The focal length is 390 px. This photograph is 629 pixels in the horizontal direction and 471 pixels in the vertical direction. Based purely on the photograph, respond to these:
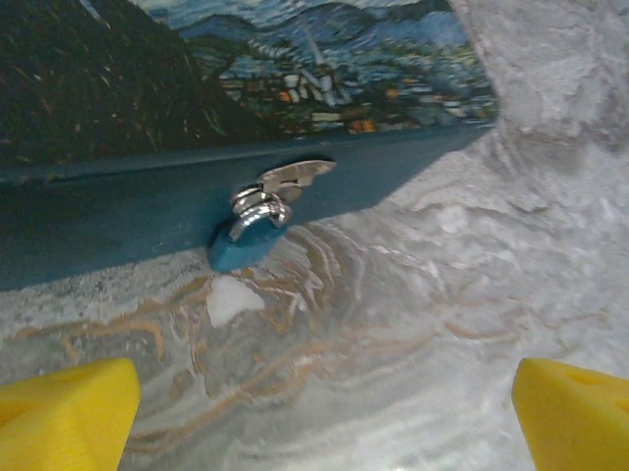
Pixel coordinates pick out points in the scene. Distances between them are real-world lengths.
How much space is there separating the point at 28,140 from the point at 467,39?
0.141 meters

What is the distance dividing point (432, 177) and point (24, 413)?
0.204 metres

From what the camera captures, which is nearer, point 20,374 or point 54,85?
point 54,85

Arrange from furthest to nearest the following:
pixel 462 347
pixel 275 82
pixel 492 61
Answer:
pixel 492 61
pixel 462 347
pixel 275 82

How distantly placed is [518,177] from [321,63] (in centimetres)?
20.5

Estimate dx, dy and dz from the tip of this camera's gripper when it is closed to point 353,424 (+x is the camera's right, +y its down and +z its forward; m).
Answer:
(0.012, 0.039, 0.058)

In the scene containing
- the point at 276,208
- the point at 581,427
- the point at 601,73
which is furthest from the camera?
the point at 601,73

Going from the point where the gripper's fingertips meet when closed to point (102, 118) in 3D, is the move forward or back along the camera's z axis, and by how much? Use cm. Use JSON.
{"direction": "back", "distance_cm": 2.0}

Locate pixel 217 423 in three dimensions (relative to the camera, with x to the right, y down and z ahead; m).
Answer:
(-0.035, 0.064, 0.131)

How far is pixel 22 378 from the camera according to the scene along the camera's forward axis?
4.42 inches

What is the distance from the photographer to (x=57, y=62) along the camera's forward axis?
72 millimetres

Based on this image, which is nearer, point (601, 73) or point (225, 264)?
point (225, 264)

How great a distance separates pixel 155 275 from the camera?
138 millimetres

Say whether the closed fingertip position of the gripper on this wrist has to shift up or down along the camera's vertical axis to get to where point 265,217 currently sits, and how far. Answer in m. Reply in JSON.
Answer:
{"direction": "up", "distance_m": 0.041}

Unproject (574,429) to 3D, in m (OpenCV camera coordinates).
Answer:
(0.048, 0.036, 0.072)

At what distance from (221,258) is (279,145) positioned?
6.3 centimetres

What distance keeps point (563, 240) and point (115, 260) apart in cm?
26.6

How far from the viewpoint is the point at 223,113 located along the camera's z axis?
0.278 feet

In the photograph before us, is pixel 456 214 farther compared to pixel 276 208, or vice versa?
pixel 456 214

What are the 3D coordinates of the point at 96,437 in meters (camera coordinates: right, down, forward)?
(-0.046, 0.041, 0.078)

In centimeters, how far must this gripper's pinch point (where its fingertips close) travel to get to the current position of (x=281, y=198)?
5.6

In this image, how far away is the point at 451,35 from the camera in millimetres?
137

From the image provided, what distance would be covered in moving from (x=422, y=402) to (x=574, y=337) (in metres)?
0.124

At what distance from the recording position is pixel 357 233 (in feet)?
0.603

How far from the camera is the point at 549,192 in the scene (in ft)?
0.884

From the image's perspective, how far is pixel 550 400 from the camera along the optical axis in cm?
7.9

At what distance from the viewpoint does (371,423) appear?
15.5 cm
